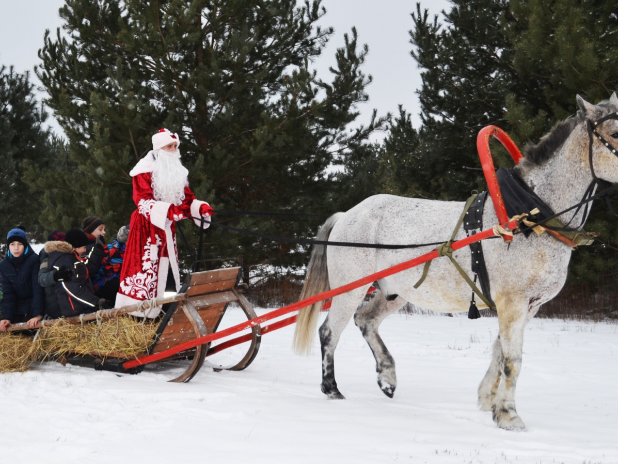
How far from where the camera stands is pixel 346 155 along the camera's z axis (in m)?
12.3

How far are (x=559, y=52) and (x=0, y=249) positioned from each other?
15.7 metres

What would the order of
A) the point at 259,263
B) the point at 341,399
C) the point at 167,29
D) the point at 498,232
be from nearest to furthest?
1. the point at 498,232
2. the point at 341,399
3. the point at 167,29
4. the point at 259,263

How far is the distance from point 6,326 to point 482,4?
31.4ft

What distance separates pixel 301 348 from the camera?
5.31 meters

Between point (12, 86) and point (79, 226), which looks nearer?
point (79, 226)

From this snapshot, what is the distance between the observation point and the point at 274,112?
11.0 meters

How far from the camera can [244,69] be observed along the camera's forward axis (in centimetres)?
1150

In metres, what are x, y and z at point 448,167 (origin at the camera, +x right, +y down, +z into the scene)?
(2.69, -1.24, 11.37)

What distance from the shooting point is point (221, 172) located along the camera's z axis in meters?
10.8

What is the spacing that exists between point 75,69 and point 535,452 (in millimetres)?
10577

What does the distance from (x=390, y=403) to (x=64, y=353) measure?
3077 millimetres

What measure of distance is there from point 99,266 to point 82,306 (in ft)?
2.21

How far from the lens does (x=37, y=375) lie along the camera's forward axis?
16.8 ft

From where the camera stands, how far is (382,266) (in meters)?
4.87

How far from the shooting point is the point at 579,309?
10.6 metres

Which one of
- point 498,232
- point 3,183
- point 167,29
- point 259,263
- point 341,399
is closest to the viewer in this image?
point 498,232

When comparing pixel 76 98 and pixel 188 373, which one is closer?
pixel 188 373

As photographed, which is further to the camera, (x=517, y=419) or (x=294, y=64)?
(x=294, y=64)

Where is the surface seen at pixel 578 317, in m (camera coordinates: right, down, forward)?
(4.79, 1.52, 10.43)

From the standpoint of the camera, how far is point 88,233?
20.7 ft

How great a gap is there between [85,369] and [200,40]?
7403 mm

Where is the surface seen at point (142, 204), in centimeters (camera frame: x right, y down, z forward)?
(-145, -24, 512)
